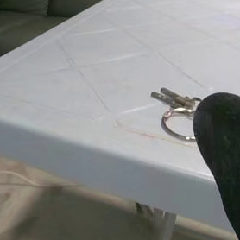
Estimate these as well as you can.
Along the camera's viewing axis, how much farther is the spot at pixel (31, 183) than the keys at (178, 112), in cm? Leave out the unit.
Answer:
89.0
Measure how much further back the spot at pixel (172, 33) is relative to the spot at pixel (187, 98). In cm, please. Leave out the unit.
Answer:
18.0
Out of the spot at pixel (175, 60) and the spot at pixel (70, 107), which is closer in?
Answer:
spot at pixel (70, 107)
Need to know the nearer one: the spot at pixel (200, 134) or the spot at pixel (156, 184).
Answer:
spot at pixel (200, 134)
